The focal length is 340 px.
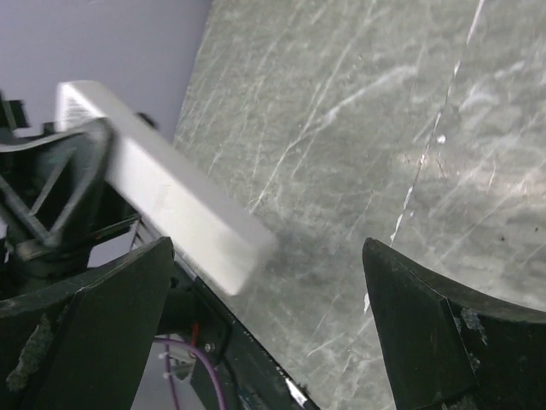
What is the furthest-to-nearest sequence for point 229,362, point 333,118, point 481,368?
point 229,362 → point 333,118 → point 481,368

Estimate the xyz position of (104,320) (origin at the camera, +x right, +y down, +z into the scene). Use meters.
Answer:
(-0.048, 0.032, 0.091)

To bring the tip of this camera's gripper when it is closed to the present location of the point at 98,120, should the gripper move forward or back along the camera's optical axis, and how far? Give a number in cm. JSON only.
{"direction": "forward", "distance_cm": 2.0}

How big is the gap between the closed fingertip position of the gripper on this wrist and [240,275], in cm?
2.3

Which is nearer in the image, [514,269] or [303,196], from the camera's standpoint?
[514,269]

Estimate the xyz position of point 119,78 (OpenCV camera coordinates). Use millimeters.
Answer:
(-286, -224, 598)

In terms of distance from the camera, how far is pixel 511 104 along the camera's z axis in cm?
22.5

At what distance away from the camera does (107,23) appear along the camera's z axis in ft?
1.852

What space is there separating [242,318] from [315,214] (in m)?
0.164

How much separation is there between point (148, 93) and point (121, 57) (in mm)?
73

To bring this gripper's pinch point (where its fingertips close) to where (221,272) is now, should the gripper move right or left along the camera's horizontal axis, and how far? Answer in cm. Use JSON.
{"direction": "left", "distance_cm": 2.3}

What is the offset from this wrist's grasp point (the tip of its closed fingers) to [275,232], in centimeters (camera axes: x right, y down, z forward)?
(0.2, 1.5, 23.6)

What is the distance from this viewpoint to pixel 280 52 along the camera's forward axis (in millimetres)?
434

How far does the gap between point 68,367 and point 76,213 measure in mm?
135

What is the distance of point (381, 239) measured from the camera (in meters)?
0.283

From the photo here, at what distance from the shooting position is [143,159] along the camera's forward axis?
17.0 cm

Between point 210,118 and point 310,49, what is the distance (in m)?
0.223

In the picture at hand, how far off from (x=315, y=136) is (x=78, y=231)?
0.799 ft

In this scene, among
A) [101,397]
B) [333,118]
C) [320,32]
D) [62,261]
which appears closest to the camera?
[101,397]

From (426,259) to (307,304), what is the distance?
13.0 centimetres

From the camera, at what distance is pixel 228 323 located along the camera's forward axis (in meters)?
0.420

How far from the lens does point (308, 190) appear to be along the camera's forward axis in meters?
0.357

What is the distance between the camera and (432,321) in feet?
0.262

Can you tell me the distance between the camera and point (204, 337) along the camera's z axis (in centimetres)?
44.2

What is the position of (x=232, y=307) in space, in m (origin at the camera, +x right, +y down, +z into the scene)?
(-0.059, 0.132, 0.425)

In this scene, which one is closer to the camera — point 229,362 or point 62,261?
point 62,261

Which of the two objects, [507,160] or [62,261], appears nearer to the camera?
[507,160]
